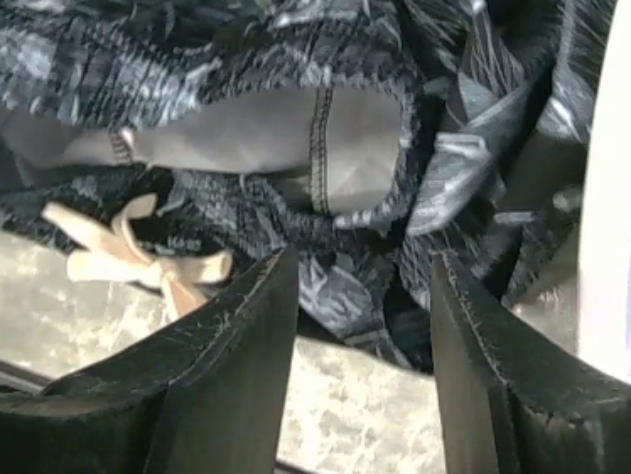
Prompt: Which way do you tap the drawstring @ [145, 255], left or right in this view, to open the gap between it and the open waistband @ [321, 145]?
Response: left

Prompt: Would sliding the open waistband @ [321, 145] rightward in the image start closing the horizontal gap to the drawstring @ [145, 255]?
Response: no

Prompt: With y growing downward, would a filter keeping objects whose y is smaller than the y of the drawstring @ [145, 255] keep the open waistband @ [321, 145]?
Response: yes

